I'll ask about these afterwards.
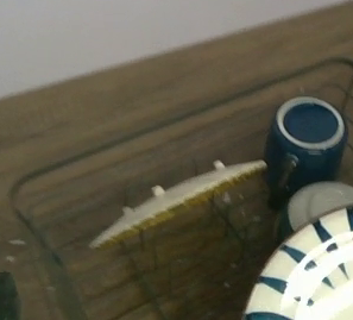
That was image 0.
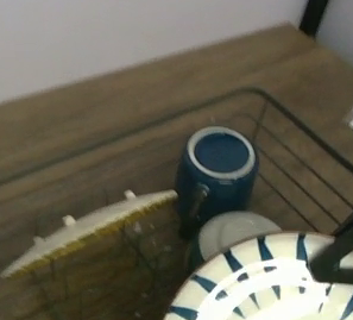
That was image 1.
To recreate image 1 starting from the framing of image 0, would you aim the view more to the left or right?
right
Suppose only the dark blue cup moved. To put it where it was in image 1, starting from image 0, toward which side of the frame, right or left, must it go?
left
